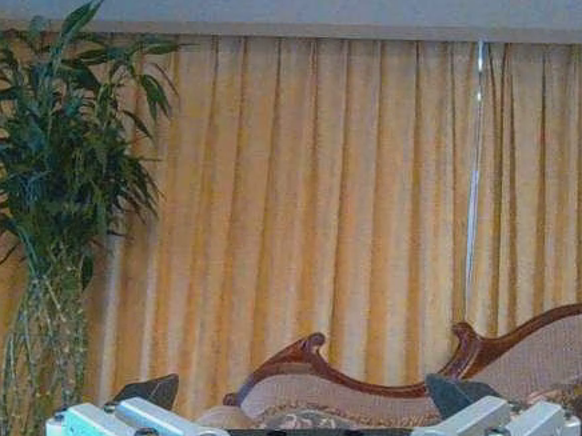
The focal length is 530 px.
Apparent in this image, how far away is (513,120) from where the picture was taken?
8.614 feet

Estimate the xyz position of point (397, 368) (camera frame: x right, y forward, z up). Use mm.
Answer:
(506, 2460, -720)

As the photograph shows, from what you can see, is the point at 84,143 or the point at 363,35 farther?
the point at 363,35

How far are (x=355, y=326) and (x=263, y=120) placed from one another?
43.66 inches

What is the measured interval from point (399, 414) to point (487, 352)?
442 millimetres

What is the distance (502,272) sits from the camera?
98.07 inches

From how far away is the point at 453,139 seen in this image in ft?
8.506

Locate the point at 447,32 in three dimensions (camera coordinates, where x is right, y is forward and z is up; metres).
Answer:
(0.735, 2.555, 0.866)

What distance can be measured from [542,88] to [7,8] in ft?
8.404

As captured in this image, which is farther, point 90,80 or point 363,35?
point 363,35

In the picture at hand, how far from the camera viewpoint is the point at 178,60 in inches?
106.77

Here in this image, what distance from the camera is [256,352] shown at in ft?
8.176

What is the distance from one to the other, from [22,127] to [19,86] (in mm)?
154

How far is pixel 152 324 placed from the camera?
8.223 feet

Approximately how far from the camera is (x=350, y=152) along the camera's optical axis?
2613 millimetres

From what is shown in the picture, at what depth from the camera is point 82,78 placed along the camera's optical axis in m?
2.092

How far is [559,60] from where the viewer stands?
2.669 meters

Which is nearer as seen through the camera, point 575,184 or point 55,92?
point 55,92

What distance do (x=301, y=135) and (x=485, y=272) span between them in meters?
1.103

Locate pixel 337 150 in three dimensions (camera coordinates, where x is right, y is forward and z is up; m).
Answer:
(0.225, 2.616, 0.328)

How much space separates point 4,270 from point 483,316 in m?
2.369
